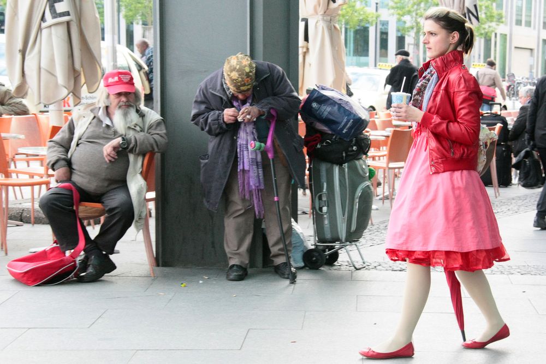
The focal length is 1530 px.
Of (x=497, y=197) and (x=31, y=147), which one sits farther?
(x=497, y=197)

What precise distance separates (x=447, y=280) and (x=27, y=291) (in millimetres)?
3679

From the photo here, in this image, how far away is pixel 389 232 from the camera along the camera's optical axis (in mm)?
7824

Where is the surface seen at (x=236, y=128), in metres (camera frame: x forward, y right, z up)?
(11.01, -0.27, 0.39)

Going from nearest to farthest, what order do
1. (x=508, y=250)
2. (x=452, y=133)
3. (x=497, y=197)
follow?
(x=452, y=133)
(x=508, y=250)
(x=497, y=197)

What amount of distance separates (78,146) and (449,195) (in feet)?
15.3

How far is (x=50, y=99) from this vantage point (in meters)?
12.9

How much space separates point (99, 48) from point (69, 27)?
44 cm

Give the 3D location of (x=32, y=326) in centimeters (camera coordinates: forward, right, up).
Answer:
(905, -143, -86)

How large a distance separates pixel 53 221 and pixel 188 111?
1464 millimetres

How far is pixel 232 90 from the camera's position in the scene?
10570 millimetres

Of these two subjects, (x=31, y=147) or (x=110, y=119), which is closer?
(x=110, y=119)

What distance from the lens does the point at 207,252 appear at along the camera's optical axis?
39.4 feet

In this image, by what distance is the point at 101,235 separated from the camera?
11.3 m

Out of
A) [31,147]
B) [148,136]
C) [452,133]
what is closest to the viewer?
[452,133]

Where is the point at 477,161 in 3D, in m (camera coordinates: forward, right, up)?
(7.84, 1.05, 0.11)

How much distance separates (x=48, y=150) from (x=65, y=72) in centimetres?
149

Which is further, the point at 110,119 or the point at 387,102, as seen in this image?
the point at 387,102

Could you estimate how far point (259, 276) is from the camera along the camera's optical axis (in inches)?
453

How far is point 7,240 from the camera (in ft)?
46.8

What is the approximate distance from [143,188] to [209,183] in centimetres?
53

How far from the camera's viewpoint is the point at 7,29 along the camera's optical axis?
13297 mm

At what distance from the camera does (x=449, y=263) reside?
753 cm
